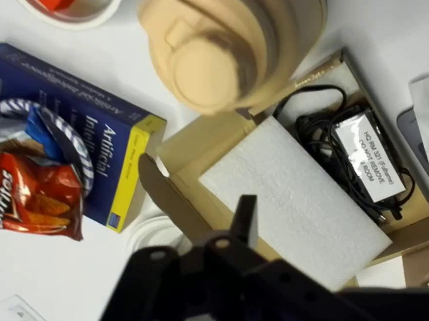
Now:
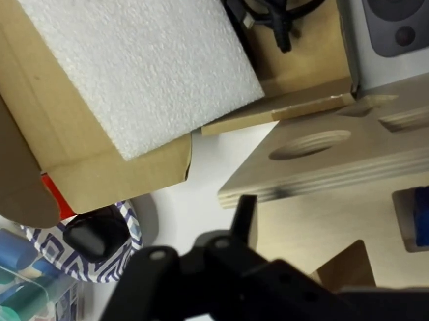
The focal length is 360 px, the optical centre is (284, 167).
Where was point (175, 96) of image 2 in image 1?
[347, 258]
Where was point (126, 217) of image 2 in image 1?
out of view
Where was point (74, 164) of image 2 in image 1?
hidden
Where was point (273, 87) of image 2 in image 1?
[389, 228]
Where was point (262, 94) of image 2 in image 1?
[391, 242]
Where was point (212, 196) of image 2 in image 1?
hidden
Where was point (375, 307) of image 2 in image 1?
on the gripper
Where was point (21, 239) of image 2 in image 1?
out of view
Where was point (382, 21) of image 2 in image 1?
out of view
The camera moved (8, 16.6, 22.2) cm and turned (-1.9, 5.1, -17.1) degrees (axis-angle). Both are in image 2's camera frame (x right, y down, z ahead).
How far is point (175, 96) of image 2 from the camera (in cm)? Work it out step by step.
In image 1: (347, 258)
Lens distortion: small
Corrected for the turn = (347, 258) rotated by (1.9, -5.1, 17.1) degrees = (287, 254)
Shift in y = 254 − 96 = 158 px
Pixels from centre = 254 − 167 = 87 px
Depth = (focal length × move down − pixels from centre × move ahead) / shift = (360 × 16.6 − 87 × 22.2) / 158 = (5976 − 1931.4) / 158 = 4044.6 / 158 = 25.6 cm
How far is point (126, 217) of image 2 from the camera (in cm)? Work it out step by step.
In image 1: out of view, so can't triangulate
Depth by eye ≈ 34.7 cm
